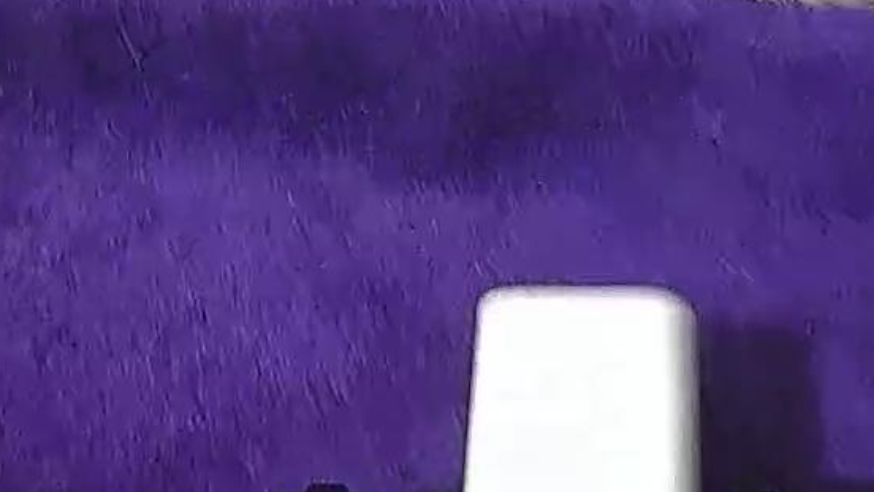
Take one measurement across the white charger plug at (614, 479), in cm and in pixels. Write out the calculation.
Physical size ≈ 2.7 cm
Opposite edges: (464, 477), (699, 481)
Size in pixels = √((699 - 464)² + (481 - 477)²) = 235 px
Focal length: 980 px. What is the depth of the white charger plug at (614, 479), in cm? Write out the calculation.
Distance from the camera = focal length × physical size / size in pixels = 980 × 2.7 / 235 = 11.3 cm
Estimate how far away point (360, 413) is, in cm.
14.0
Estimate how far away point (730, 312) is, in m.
0.140
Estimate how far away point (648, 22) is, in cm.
12.8
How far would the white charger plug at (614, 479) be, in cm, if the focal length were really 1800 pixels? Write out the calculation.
Distance from the camera = focal length × physical size / size in pixels = 1800 × 2.7 / 235 = 20.7 cm
